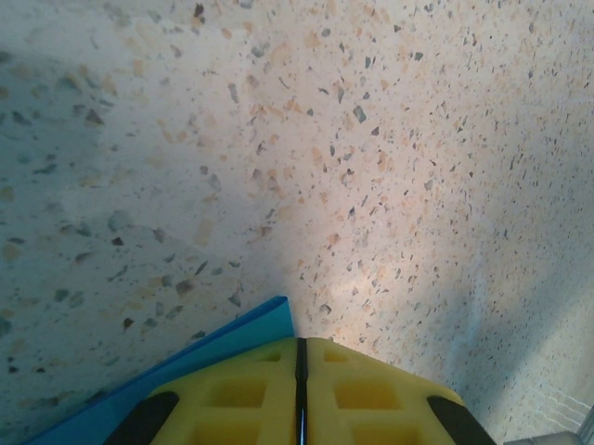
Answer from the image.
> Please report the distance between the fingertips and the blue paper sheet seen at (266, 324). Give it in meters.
The gap is 0.017 meters.
